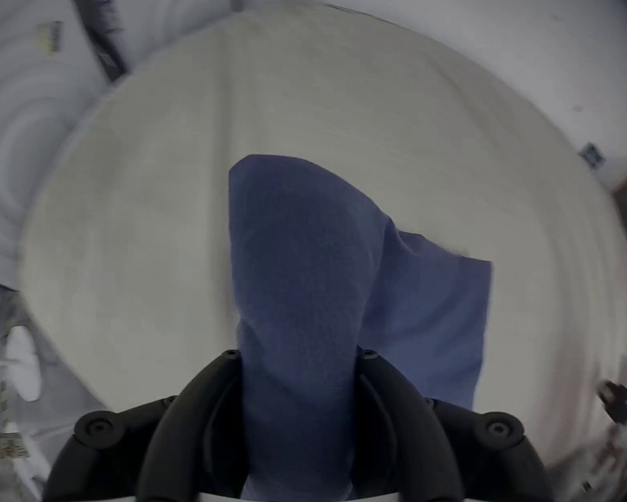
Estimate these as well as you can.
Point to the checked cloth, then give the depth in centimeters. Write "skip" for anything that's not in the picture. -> skip
Locate a blue cloth with one point. Write "skip" for anything that's not in the picture. -> (x=298, y=287)
Distance of the spot at pixel (x=359, y=108) from the lens, in centimeters? -> 25.6
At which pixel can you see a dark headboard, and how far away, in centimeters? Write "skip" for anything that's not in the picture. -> skip
